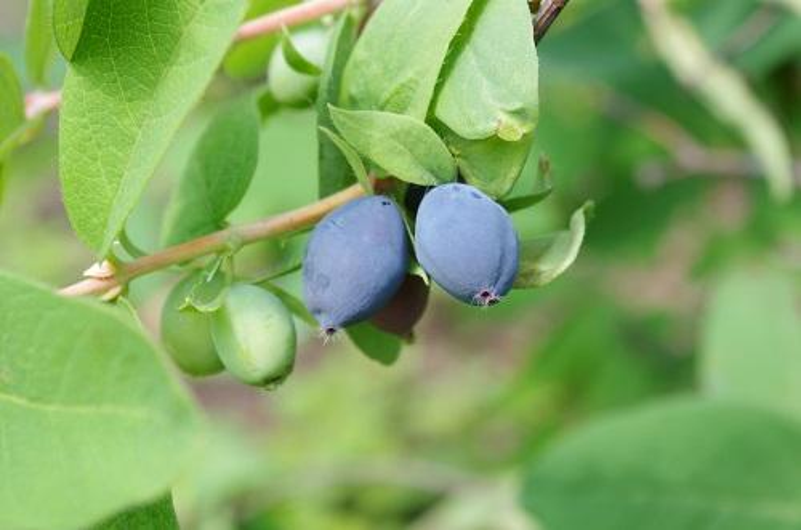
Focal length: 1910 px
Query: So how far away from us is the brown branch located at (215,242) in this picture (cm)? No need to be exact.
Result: 23 cm
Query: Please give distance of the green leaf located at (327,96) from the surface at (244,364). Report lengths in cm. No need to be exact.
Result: 3 cm
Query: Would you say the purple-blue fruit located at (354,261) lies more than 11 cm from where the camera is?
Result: Yep
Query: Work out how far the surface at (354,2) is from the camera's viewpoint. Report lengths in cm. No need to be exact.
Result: 24 cm
